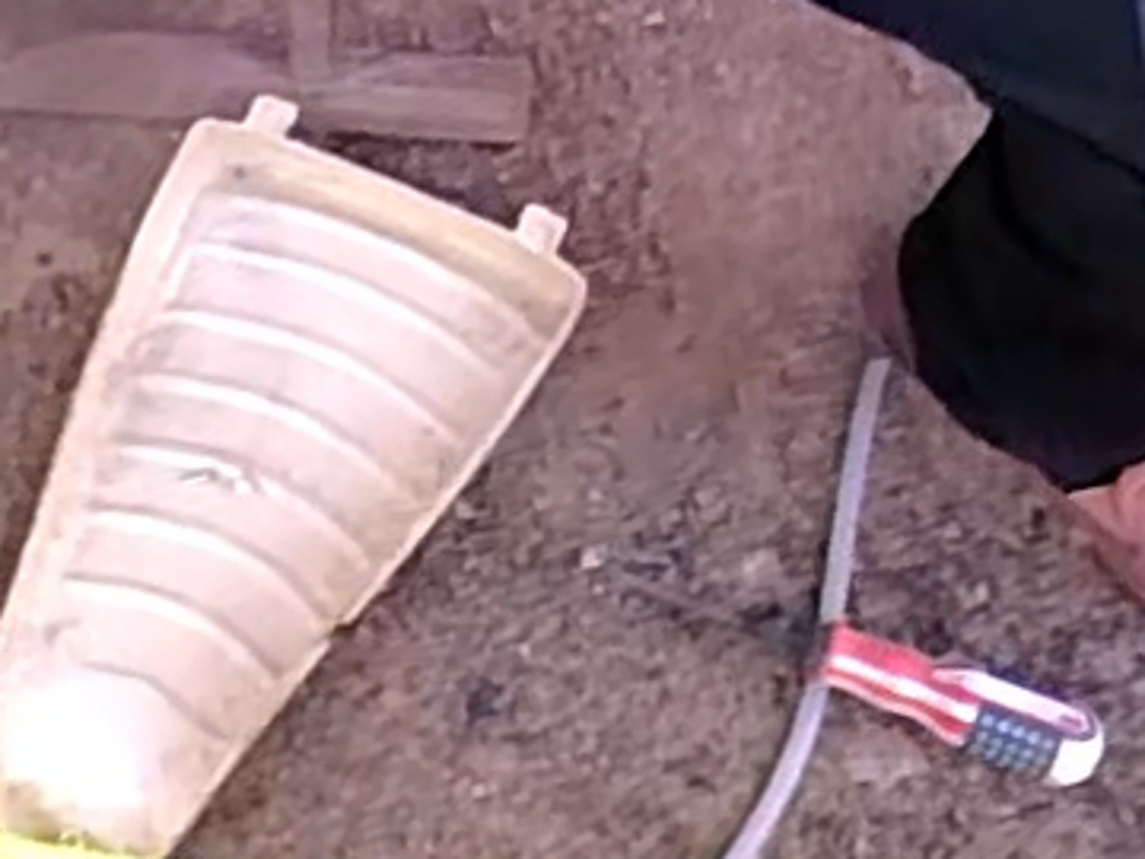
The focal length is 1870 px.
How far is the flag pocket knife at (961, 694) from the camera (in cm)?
73.4
